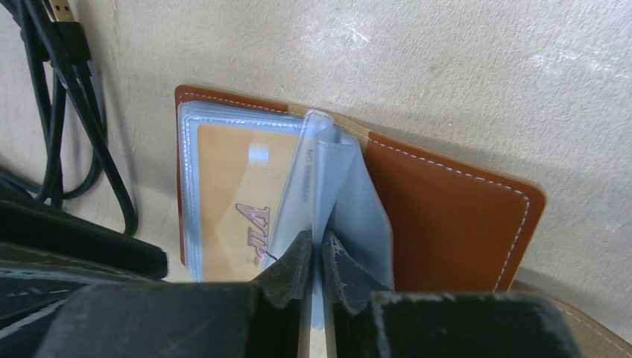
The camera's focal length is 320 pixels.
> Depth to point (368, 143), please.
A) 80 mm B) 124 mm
B
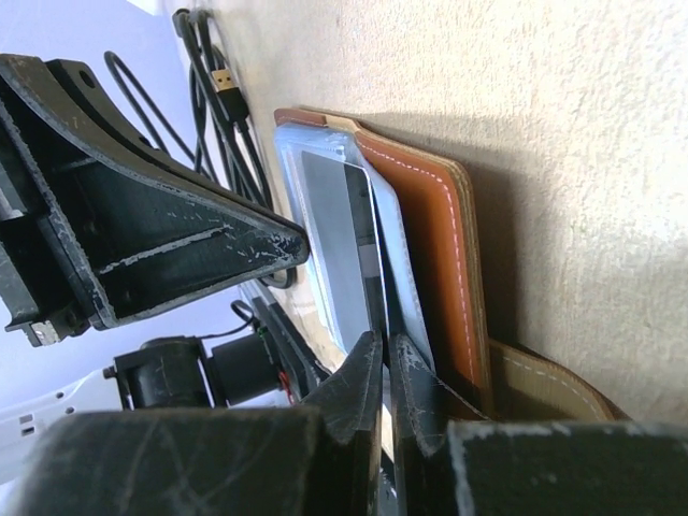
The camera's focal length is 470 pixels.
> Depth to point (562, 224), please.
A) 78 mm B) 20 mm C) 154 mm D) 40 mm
A
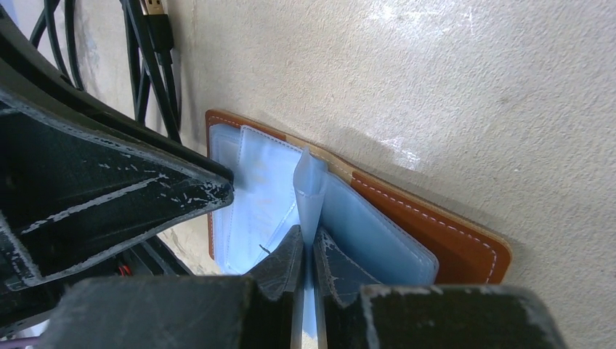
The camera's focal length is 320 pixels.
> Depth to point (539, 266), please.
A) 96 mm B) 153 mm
A
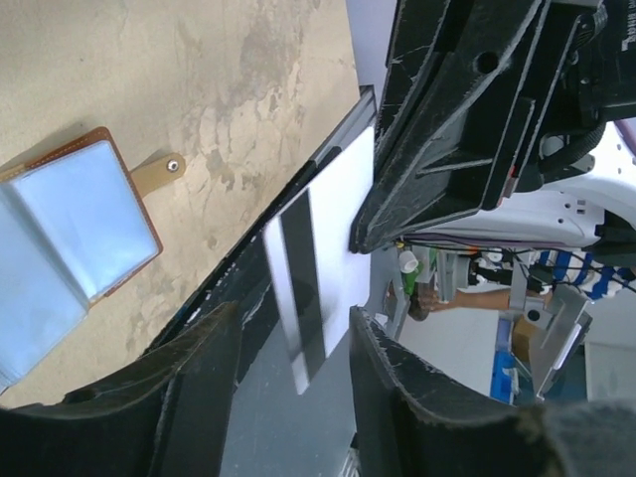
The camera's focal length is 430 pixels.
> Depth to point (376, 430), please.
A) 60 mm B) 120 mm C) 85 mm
C
